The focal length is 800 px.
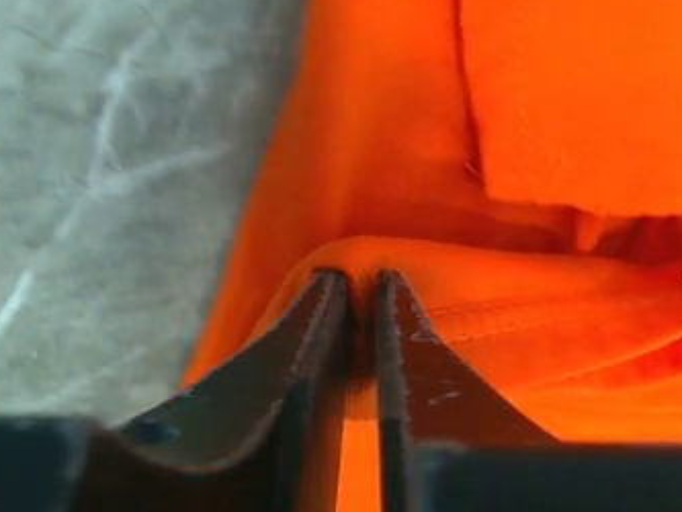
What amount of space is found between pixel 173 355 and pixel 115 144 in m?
0.057

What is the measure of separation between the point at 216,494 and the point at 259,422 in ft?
0.108

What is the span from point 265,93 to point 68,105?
0.124 feet

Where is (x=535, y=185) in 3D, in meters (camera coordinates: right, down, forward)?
(0.045, -0.016, 0.183)

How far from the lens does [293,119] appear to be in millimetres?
165

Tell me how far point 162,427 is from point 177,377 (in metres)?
0.120

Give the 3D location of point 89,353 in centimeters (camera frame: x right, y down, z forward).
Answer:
(-5.5, 2.1, 18.3)

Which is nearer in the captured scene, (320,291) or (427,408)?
(427,408)

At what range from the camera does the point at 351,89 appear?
161mm

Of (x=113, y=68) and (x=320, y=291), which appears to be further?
(x=113, y=68)

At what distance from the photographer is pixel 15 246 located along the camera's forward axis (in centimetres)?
16.2

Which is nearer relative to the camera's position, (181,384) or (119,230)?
(119,230)

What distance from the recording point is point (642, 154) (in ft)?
0.612

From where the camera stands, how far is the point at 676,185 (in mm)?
192

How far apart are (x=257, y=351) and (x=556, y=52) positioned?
0.342 feet

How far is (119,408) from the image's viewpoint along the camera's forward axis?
195 mm

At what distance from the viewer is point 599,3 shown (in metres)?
0.167

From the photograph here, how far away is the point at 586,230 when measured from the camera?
0.200 metres

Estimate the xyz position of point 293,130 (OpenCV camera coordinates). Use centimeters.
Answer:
(-1.0, -2.6, 16.6)

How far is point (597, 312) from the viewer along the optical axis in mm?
183

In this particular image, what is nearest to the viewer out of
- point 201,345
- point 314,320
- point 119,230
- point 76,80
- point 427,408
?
point 427,408

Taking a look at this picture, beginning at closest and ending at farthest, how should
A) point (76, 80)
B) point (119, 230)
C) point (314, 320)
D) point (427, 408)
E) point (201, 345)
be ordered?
point (427, 408), point (314, 320), point (76, 80), point (119, 230), point (201, 345)

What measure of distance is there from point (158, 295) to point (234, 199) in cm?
2.8
